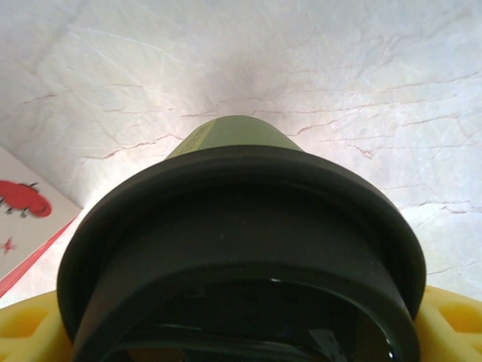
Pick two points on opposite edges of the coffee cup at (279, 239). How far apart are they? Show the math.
True size ≈ 7.5 cm
Edge pixels: (71, 239), (416, 239)
Size in pixels = 416 − 71 = 345 px
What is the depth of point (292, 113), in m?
0.205
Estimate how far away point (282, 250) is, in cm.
5.1
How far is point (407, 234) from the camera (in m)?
0.064
